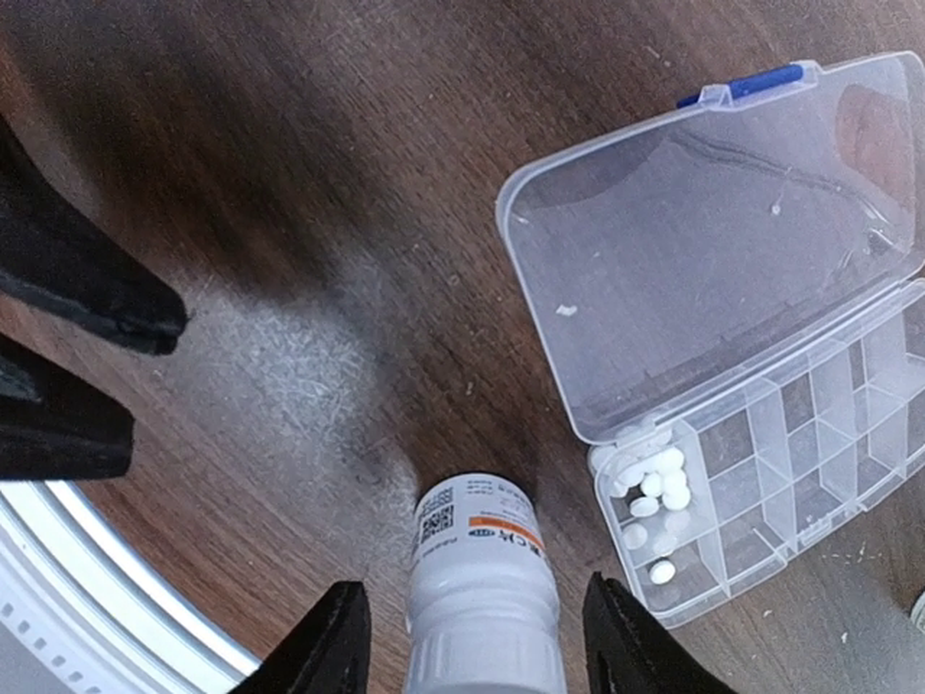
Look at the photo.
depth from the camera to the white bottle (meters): 0.08
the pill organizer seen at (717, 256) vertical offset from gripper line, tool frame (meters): up: 0.06
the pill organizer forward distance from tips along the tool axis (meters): 0.05
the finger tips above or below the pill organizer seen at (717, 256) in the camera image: below
